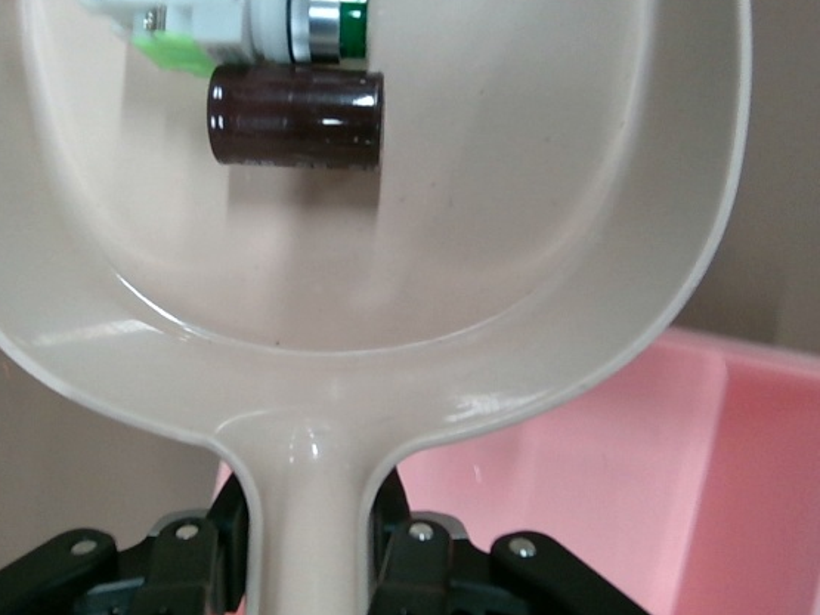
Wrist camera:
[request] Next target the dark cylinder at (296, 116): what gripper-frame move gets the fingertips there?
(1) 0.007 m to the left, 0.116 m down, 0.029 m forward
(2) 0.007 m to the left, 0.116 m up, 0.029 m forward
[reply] 2
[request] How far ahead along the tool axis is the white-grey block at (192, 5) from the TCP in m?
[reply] 0.025 m.
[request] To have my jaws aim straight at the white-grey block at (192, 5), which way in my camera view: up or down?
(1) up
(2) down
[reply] 1
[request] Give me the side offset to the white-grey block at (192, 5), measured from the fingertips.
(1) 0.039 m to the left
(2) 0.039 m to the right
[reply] 1
